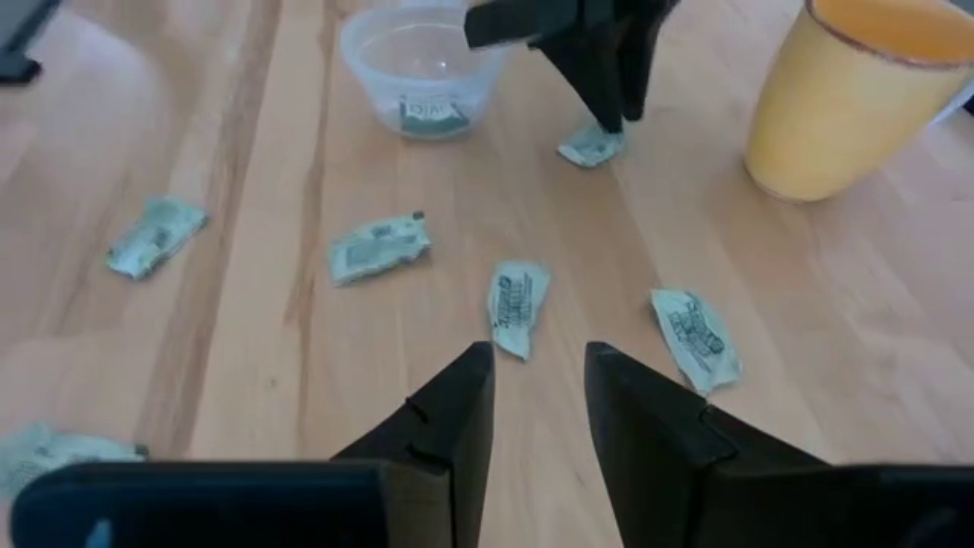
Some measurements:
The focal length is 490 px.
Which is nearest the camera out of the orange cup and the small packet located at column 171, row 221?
The orange cup is nearer the lens.
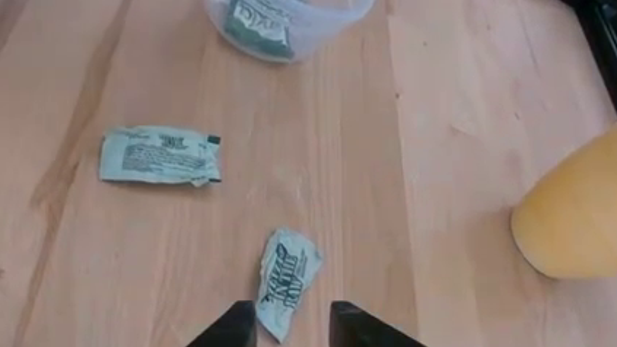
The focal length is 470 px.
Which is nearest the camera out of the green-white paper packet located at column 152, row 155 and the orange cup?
The green-white paper packet is nearer the lens.
